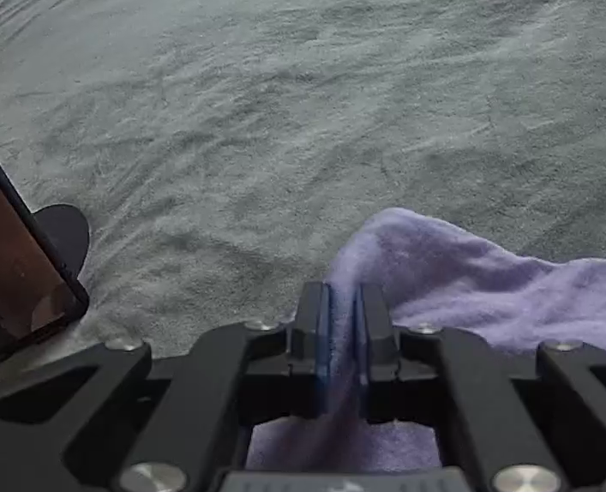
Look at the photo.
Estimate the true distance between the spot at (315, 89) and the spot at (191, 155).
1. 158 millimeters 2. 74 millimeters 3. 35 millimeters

2

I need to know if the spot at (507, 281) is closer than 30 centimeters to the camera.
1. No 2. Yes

2

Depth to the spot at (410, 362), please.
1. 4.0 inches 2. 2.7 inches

1

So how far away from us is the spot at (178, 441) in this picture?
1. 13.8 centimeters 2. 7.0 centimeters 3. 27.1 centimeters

2

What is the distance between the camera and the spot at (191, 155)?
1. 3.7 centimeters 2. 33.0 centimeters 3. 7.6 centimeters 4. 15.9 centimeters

2

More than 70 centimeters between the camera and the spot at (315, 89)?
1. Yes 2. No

2

